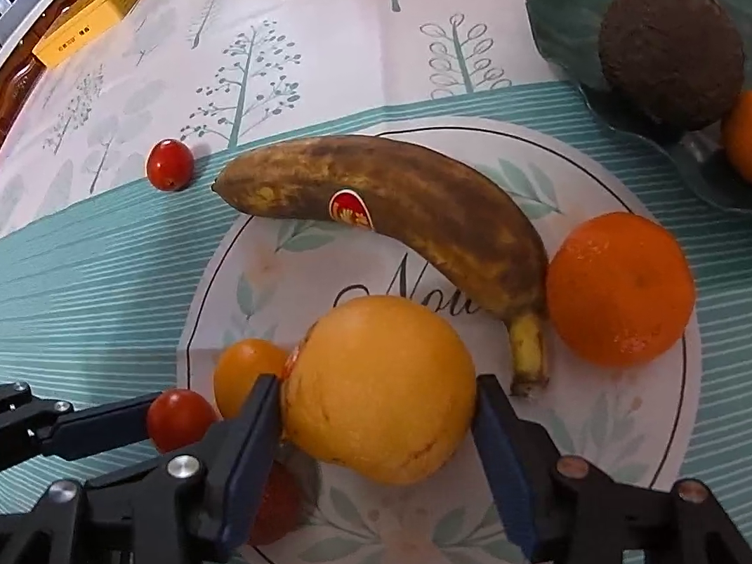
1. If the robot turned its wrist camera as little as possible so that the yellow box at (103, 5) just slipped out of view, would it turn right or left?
Right.
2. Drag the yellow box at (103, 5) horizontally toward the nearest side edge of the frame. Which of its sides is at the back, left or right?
Right.
